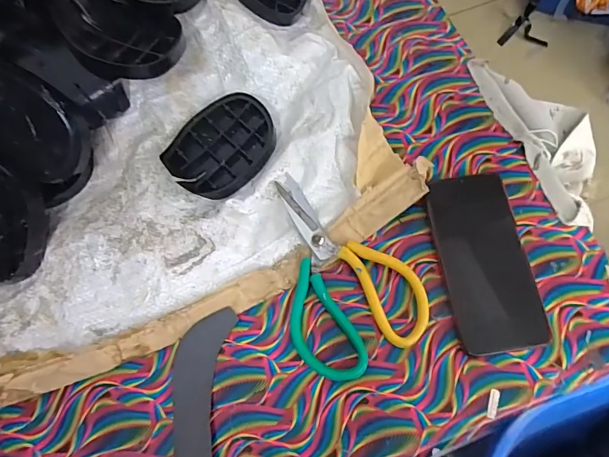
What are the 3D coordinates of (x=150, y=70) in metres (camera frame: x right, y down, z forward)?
(-0.145, -0.150, 0.388)

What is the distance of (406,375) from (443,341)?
4.3 cm

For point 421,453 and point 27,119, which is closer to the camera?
point 421,453

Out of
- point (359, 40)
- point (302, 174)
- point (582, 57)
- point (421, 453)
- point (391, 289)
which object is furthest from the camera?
point (582, 57)

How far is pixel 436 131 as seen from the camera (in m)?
0.397

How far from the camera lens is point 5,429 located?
33.4 centimetres

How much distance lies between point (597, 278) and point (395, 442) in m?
0.229

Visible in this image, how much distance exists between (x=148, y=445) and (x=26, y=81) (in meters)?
0.329

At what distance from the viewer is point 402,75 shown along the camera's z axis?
42.9 cm

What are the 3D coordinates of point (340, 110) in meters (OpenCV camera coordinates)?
(0.036, -0.114, 0.380)

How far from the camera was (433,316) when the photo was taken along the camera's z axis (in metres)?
0.331

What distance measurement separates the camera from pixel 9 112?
37.5 centimetres

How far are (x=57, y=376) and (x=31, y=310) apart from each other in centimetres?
6.9

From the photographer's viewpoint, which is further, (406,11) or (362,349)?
(406,11)

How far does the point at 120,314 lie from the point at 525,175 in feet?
1.324

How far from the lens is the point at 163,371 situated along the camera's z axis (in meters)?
0.336

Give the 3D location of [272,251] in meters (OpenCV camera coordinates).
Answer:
(-0.029, 0.022, 0.359)

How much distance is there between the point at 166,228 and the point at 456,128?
309 mm

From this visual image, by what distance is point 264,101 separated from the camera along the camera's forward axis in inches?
16.90

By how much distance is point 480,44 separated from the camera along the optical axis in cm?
136.8

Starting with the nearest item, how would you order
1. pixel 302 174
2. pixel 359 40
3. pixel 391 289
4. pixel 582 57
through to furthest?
pixel 391 289, pixel 302 174, pixel 359 40, pixel 582 57

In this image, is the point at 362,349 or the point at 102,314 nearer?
the point at 362,349

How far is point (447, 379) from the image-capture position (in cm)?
30.7
